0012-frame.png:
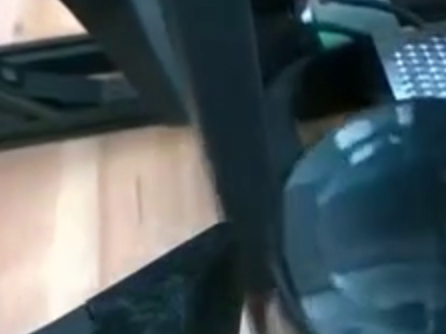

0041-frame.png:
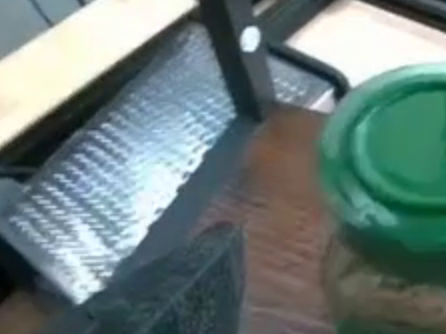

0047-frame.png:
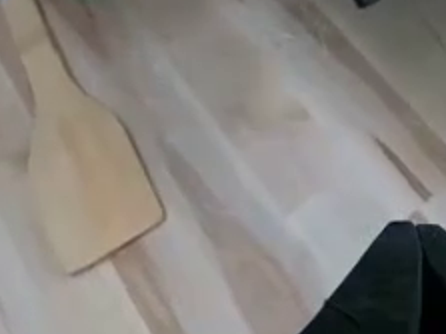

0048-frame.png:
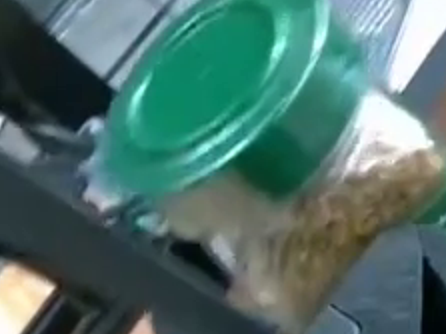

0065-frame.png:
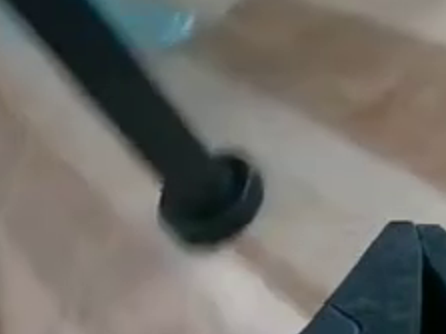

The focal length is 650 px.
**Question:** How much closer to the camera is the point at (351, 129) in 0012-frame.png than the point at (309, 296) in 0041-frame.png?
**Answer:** 128 millimetres.

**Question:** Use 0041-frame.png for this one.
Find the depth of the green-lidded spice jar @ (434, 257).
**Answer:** 103 millimetres.

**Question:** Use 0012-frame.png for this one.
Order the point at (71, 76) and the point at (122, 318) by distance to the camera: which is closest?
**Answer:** The point at (122, 318).

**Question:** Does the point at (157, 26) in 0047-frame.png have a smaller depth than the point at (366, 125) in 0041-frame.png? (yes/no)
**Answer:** No.

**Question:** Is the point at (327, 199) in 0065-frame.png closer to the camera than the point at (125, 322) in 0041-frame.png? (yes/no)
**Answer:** No.

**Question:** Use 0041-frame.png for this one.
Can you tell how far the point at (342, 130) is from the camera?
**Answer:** 117 millimetres.

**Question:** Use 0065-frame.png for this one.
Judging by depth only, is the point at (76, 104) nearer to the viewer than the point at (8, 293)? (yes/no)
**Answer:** No.

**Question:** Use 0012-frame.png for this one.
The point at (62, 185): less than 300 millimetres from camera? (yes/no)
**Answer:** No.

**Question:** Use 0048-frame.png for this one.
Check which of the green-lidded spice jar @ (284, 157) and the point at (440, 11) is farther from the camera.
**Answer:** The point at (440, 11).

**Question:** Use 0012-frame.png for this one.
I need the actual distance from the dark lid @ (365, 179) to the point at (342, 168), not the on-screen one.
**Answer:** 3 millimetres.

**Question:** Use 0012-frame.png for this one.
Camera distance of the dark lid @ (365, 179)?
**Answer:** 87 millimetres.

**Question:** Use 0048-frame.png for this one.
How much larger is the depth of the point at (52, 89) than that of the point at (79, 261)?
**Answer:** 634 millimetres.

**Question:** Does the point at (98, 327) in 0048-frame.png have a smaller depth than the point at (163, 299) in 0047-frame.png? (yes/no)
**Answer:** No.

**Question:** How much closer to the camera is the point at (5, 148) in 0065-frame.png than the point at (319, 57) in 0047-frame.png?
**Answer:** 80 millimetres.

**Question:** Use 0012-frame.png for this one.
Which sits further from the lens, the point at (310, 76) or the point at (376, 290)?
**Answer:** The point at (310, 76).

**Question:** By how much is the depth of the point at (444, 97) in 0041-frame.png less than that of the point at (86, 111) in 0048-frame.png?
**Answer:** 714 millimetres.

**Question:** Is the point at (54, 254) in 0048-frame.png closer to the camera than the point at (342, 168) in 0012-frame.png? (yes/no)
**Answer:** No.

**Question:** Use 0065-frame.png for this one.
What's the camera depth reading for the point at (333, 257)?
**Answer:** 160 millimetres.

